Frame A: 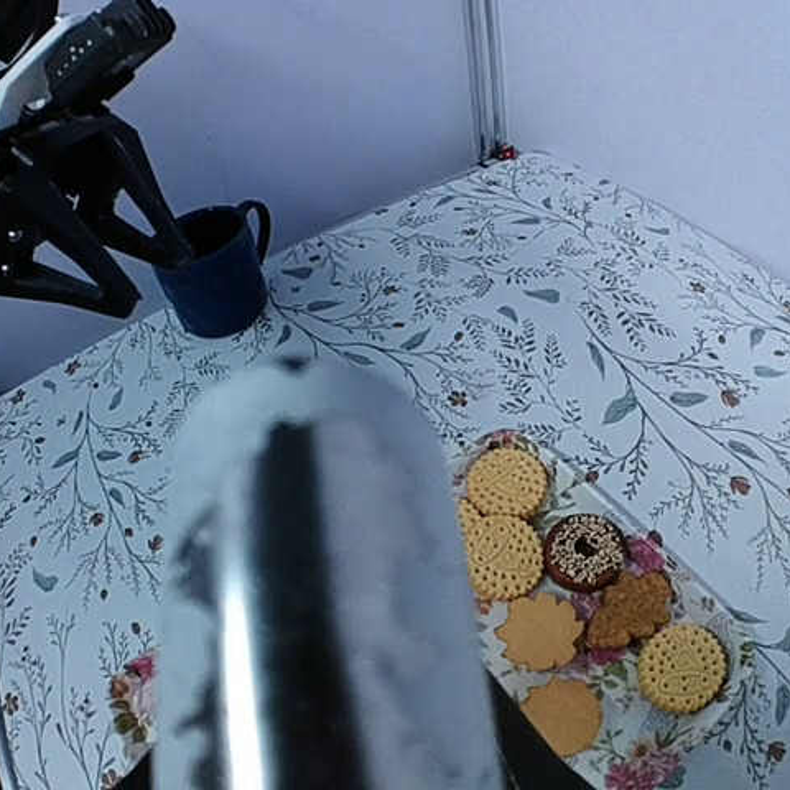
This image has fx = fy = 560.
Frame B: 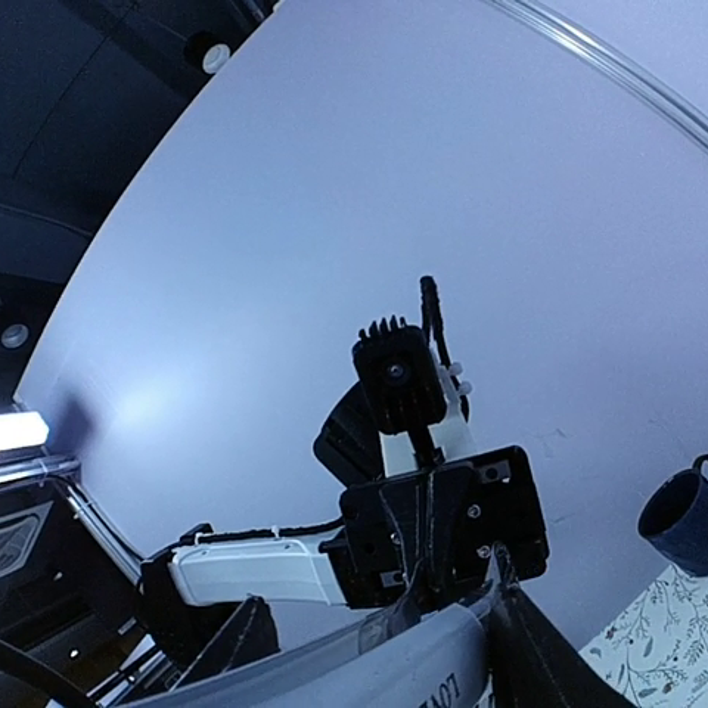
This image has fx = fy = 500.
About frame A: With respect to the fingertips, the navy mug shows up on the left side of the frame.
